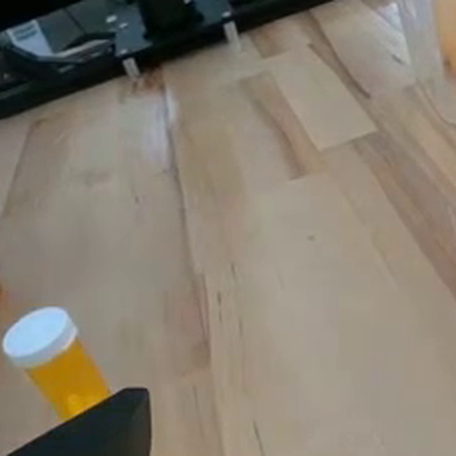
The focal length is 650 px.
The physical width of the round white cap at pixel column 42, row 335 comes out to 0.025 metres.
The estimated depth of the round white cap at pixel column 42, row 335 from the camera is 0.238 metres.
